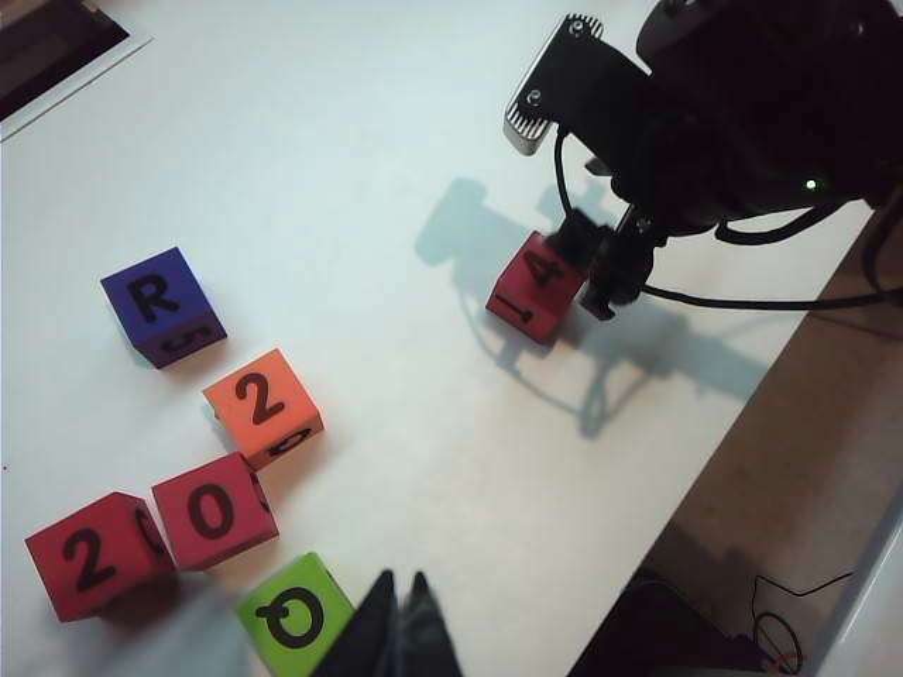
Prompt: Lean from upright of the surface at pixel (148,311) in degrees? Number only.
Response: 89

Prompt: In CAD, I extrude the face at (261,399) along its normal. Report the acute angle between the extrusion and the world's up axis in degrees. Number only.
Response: 1

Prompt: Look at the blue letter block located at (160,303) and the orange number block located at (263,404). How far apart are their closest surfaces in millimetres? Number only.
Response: 40

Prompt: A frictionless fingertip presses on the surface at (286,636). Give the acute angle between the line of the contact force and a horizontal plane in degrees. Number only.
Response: 88

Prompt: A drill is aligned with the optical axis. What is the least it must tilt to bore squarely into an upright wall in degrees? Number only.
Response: 70

